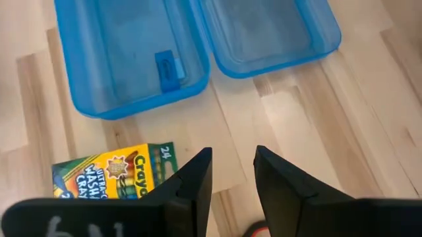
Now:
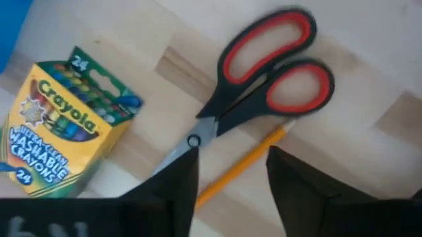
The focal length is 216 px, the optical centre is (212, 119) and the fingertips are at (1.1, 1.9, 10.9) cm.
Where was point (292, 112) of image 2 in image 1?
out of view
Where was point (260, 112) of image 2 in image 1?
out of view
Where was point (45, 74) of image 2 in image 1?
[146, 153]
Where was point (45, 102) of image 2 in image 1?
[131, 169]
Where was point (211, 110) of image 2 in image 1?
out of view
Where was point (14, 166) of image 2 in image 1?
[67, 188]
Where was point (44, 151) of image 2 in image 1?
[98, 196]
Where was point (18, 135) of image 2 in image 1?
[92, 172]
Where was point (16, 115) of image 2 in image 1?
[104, 160]
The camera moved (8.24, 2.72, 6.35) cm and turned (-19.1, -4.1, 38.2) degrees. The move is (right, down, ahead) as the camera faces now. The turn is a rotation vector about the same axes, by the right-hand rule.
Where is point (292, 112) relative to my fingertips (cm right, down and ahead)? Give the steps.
Match in image 1: out of view, so can't triangulate
Depth by eye ≈ 15.7 cm
Right of the camera = (x − centre x) × depth / focal length = (292 − 212) × 15.7 / 216 = 5.8 cm
Down from the camera = (y − centre y) × depth / focal length = (112 − 119) × 15.7 / 216 = -0.5 cm
Offset = (right, down, depth) − fingertips = (5.8, -0.5, 15.7) − (1.1, 1.9, 10.9) = (4.7, -2.4, 4.8) cm
Is that point where the fingertips would close? no
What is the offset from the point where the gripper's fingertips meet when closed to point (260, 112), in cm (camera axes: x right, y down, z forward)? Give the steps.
Match in image 1: out of view, so can't triangulate
Depth by eye ≈ 15.8 cm
Right of the camera = (x − centre x) × depth / focal length = (260 − 212) × 15.8 / 216 = 3.5 cm
Down from the camera = (y − centre y) × depth / focal length = (112 − 119) × 15.8 / 216 = -0.5 cm
Offset = (right, down, depth) − fingertips = (3.5, -0.5, 15.8) − (1.1, 1.9, 10.9) = (2.4, -2.4, 4.9) cm
Is that point where the fingertips would close? no
